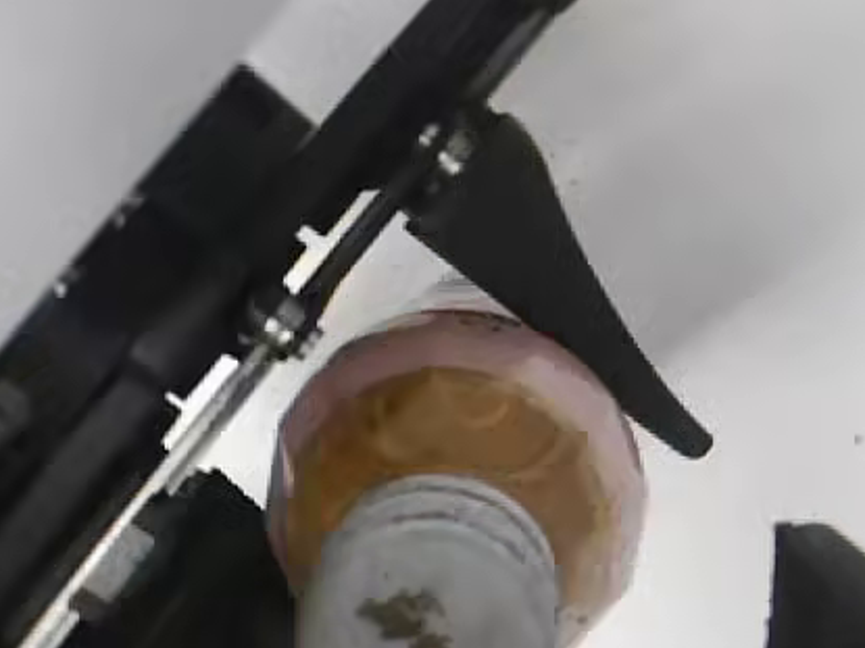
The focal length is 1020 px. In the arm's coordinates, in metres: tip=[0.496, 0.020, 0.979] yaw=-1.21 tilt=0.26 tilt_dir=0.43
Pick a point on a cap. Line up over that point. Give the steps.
Cap: at (428, 621)
Spot straight below the gripper: (516, 607)
Error right in the image ≈ -0.010 m
Error up in the image ≈ 0.003 m
Image right, in the arm's axes = (cos(yaw), sin(yaw)) = (cos(-1.21), sin(-1.21)) = (0.353, -0.936)
Image up, in the arm's axes = (-sin(yaw), cos(yaw)) = (0.936, 0.353)
Move = error right × image right + error up × image up = -0.010 × (0.353, -0.936) + 0.003 × (0.936, 0.353) = (-0.001, 0.010) m
Target = tip + move = (0.496, 0.020) + (-0.001, 0.010) = (0.495, 0.030) m
Distance to move = √((-0.001)² + 0.010²) = 0.010 m
Lined up already (within 0.02 m)? 0.010 < 0.02, so yes
